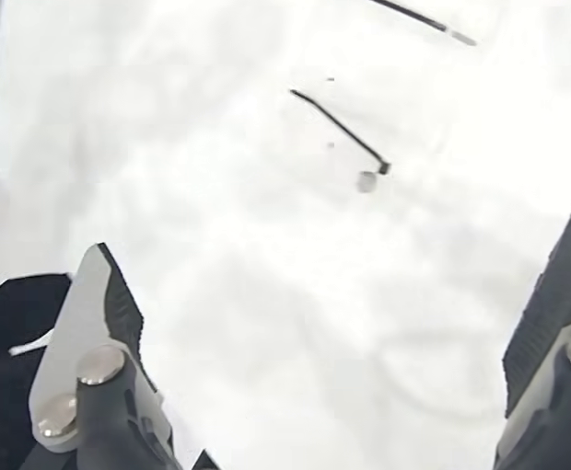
which farther point (x=271, y=305) vs point (x=365, y=147) = point (x=271, y=305)
point (x=564, y=315) depth from viewpoint = 3.1 inches
sensor-to-point (x=15, y=73) distance = 16.6 inches
nearest to cam (point (x=388, y=250)|point (x=64, y=23)) = point (x=388, y=250)
depth at point (x=435, y=300) = 8.2 inches
